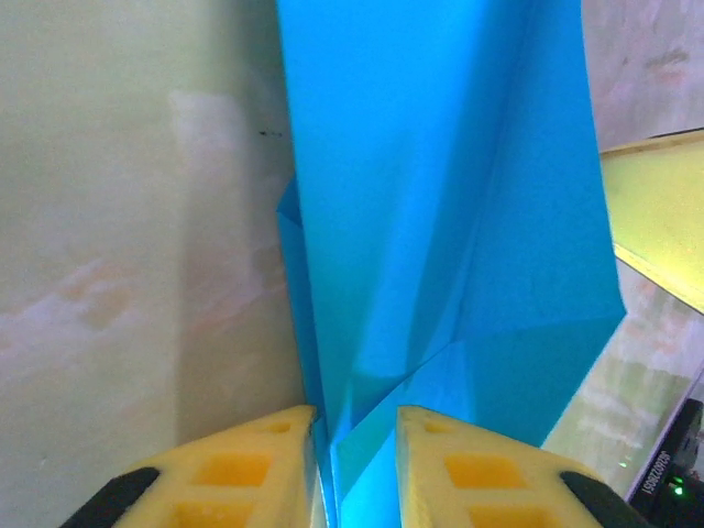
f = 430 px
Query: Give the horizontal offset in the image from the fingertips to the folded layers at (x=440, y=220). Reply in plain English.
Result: The arm's lateral step to align the jaws with the folded layers is 0.019 metres right.
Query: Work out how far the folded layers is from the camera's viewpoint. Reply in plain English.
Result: The depth at the folded layers is 0.103 metres.
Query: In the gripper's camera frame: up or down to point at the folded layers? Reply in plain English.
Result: For pointing at the folded layers, the required shift in the wrist image is up.
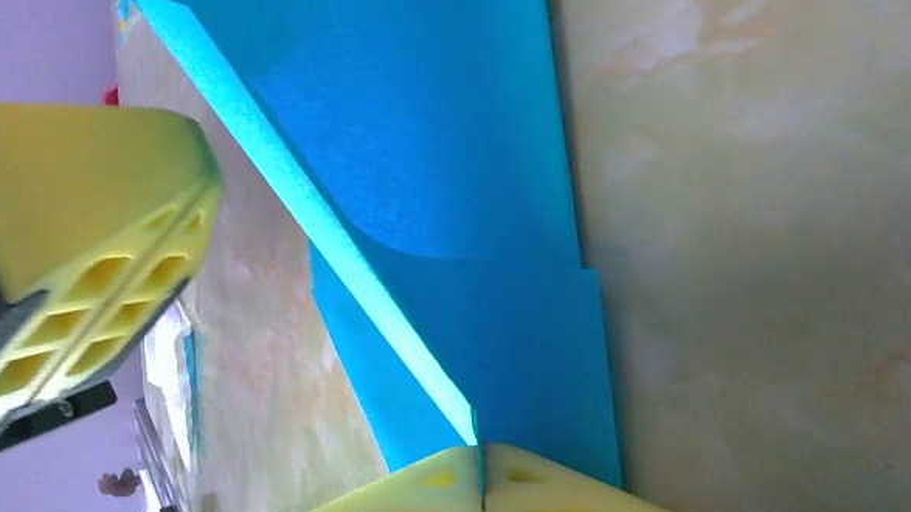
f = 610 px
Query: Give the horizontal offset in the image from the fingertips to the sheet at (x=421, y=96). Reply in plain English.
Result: The arm's lateral step to align the jaws with the sheet at (x=421, y=96) is 0.008 metres left.
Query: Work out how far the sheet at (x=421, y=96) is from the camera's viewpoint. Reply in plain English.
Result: The depth at the sheet at (x=421, y=96) is 0.076 metres.
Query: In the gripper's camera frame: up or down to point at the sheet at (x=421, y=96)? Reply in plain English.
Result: For pointing at the sheet at (x=421, y=96), the required shift in the wrist image is up.
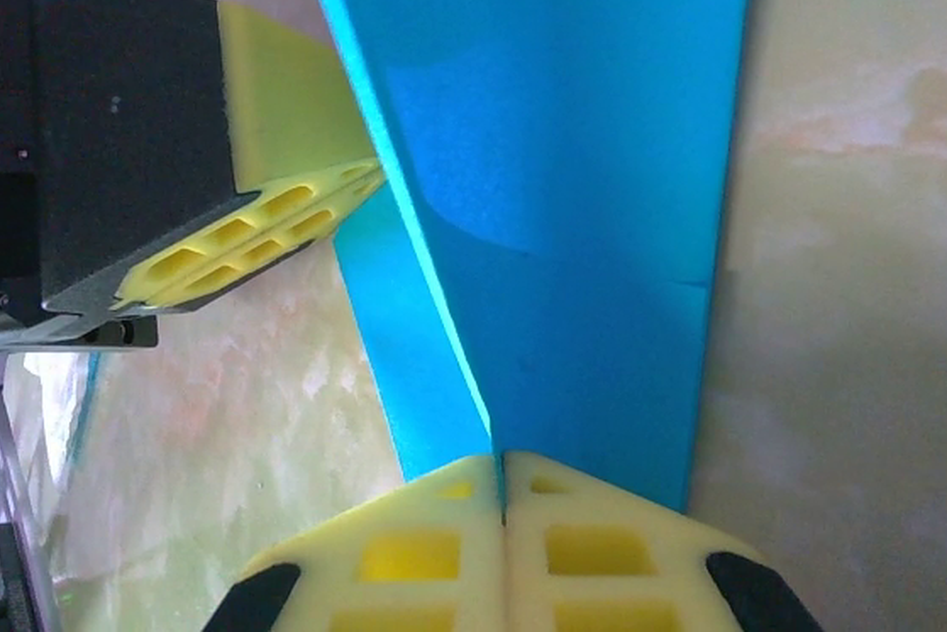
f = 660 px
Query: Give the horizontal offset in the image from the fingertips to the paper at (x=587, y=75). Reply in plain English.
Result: The arm's lateral step to align the jaws with the paper at (x=587, y=75) is 0.011 metres right.
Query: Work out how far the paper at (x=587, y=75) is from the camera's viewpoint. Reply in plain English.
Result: The depth at the paper at (x=587, y=75) is 0.086 metres.
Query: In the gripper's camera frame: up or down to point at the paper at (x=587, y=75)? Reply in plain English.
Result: For pointing at the paper at (x=587, y=75), the required shift in the wrist image is up.
